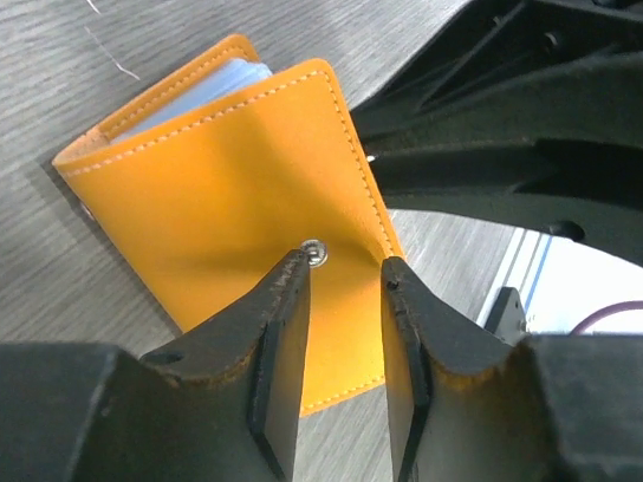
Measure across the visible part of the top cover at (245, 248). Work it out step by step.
Physical size ≈ 7.4 cm
Edge pixels: (163, 307), (368, 163)
Size in the image = √((368 - 163)² + (307 - 163)²) = 251 px
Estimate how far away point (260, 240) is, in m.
0.145
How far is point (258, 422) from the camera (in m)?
0.070
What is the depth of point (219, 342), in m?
0.080
